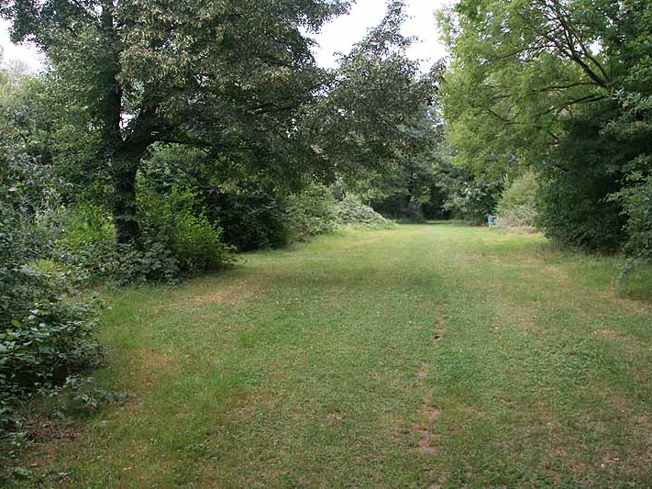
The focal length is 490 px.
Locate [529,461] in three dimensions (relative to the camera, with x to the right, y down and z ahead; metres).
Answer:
(1.42, 1.51, 3.38)

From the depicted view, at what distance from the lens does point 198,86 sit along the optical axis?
954 cm

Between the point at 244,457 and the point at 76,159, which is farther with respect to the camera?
the point at 76,159

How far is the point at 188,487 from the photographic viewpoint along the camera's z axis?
317 centimetres

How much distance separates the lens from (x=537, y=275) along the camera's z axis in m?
11.3

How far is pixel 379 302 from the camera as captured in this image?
28.3 ft

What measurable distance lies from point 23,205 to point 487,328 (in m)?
5.70

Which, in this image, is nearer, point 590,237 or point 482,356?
point 482,356

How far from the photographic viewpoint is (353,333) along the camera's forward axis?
6679 millimetres

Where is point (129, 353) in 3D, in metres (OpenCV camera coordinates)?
(-2.25, 1.25, 5.72)

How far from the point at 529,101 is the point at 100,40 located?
1076 cm

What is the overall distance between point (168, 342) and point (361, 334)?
248 cm

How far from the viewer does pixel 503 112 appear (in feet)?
49.2

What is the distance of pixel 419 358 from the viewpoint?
5.65m

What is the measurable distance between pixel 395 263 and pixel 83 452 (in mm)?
10894

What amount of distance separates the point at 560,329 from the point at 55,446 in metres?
5.97

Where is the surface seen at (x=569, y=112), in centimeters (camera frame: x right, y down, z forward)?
(731, -397, 1460)

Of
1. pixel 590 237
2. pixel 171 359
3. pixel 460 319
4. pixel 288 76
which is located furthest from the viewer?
pixel 590 237

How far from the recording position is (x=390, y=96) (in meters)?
9.12

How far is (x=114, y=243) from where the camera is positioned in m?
10.3

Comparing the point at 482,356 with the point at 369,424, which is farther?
the point at 482,356

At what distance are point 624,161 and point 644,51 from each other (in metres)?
5.58

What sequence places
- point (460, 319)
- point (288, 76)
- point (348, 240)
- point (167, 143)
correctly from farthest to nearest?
point (348, 240), point (167, 143), point (288, 76), point (460, 319)
